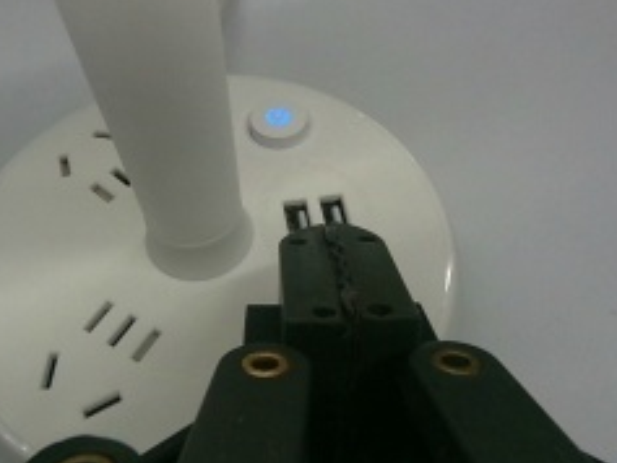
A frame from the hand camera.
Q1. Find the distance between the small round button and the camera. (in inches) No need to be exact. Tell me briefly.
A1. Roughly 6 inches.

